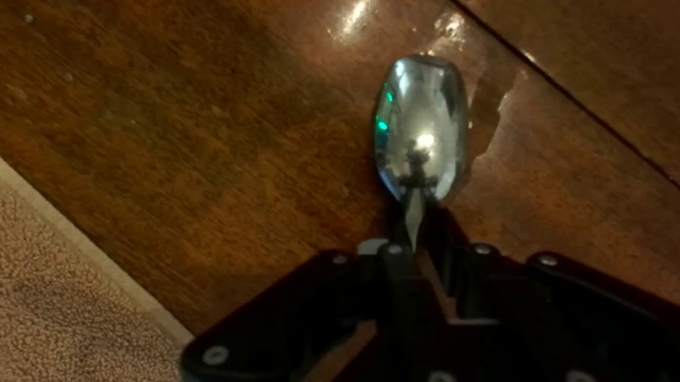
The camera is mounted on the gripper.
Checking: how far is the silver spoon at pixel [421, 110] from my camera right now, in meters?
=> 0.152 meters
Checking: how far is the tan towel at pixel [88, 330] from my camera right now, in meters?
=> 0.176 meters
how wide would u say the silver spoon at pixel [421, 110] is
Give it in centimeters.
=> 3.7 centimeters
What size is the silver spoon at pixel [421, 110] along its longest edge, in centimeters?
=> 6.4 centimeters
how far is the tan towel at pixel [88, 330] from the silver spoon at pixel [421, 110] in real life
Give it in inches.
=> 6.9 inches
